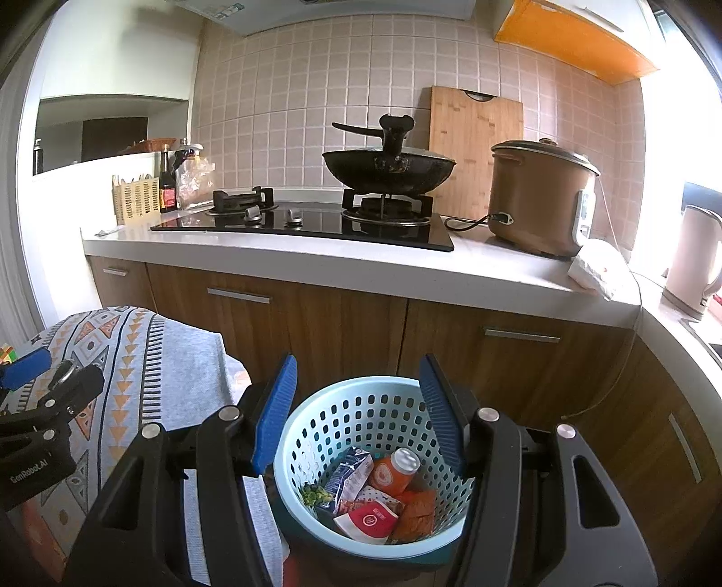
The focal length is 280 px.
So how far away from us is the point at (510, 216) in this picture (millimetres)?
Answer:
515
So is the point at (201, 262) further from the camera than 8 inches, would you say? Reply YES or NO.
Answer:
YES
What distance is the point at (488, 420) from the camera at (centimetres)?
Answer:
7.0
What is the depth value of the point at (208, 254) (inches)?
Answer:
17.6
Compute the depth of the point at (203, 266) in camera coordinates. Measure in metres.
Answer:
0.464
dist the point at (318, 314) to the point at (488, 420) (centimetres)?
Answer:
41.1
